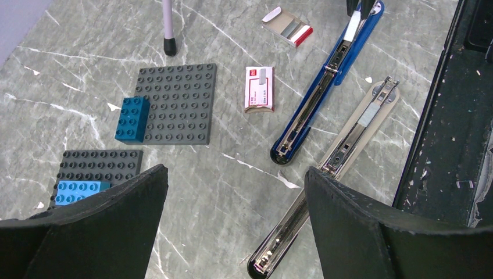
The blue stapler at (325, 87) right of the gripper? Yes
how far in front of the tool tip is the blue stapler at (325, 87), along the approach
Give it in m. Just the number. 0.176
